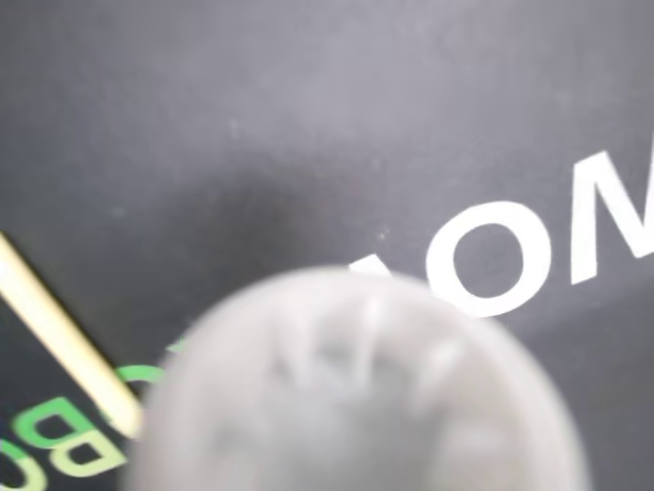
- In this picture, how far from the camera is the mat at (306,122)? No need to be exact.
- 9 centimetres.
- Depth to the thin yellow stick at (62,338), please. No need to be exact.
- 12 centimetres.
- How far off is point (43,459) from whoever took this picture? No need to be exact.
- 15 centimetres.
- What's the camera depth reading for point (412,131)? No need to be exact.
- 10 centimetres.
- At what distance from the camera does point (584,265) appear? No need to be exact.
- 11 centimetres.
